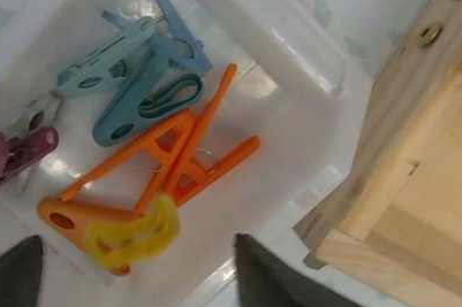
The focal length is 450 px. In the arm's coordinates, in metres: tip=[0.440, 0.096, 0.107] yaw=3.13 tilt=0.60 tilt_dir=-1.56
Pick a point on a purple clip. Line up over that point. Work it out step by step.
Purple clip: pixel (6, 158)
Spot straight below the gripper: (149, 179)
Gap right in the picture ≈ -0.062 m
Gap up in the picture ≈ 0.016 m
Picture right, in the arm's axes = (cos(yaw), sin(yaw)) = (cos(3.13), sin(3.13)) = (-1.000, 0.012)
Picture up, in the arm's axes = (-sin(yaw), cos(yaw)) = (-0.012, -1.000)
Move = gap right × picture right + gap up × picture up = -0.062 × (-1.000, 0.012) + 0.016 × (-0.012, -1.000) = (0.062, -0.017) m
Target = tip + move = (0.440, 0.096) + (0.062, -0.017) = (0.502, 0.079) m
Length of the move = √(0.062² + (-0.017)²) = 0.064 m
Lined up before the move (within 0.02 m)? 0.064 ≥ 0.02, so no
